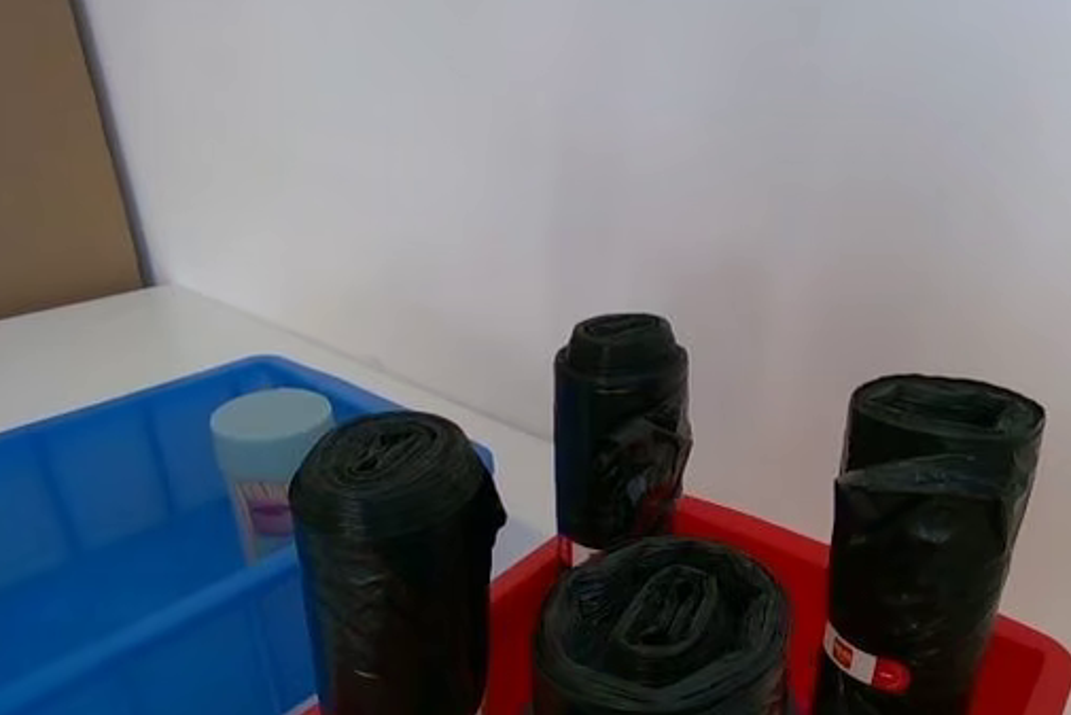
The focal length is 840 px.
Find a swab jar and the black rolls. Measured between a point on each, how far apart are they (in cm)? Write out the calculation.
Swab jar: pixel (266, 467), depth ≈ 34.8 cm
Black rolls: pixel (929, 531), depth ≈ 19.8 cm
Difference in the image plane ≈ 22.6 cm
Depth difference = 34.8 - 19.8 = 15.0 cm
Distance = √(difference in the image plane² + depth difference²) = √(22.6² + 15.0²) = 27.1 cm
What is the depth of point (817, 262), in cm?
37.3
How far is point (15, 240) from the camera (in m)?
0.652
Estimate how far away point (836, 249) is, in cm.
36.5
